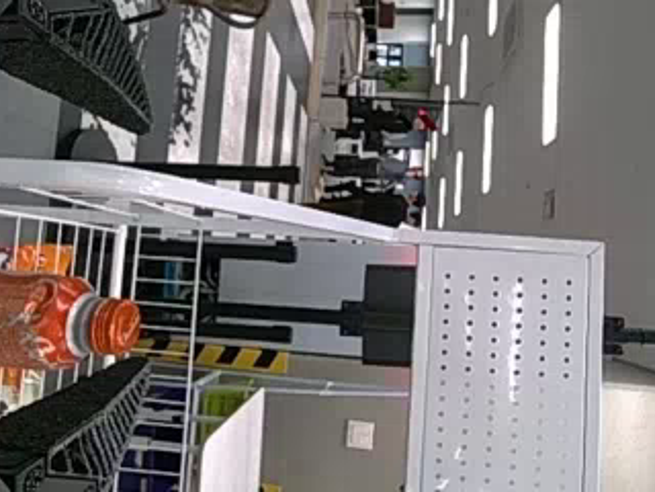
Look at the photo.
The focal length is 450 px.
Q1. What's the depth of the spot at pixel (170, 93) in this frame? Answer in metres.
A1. 2.54 m

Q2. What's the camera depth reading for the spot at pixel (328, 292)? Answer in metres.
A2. 2.22 m

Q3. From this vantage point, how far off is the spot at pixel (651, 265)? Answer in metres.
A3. 2.52 m

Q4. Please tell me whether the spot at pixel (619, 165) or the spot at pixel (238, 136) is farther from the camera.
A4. The spot at pixel (238, 136)

